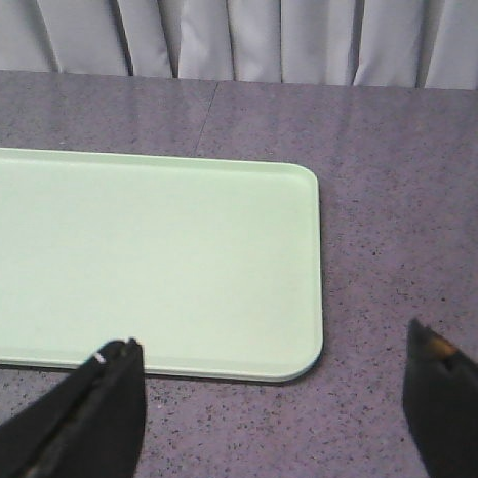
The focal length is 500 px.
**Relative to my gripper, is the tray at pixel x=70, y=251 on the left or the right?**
left

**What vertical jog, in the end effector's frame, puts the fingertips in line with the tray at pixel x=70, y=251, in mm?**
95 mm down

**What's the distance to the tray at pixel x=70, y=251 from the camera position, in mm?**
approx. 433 mm

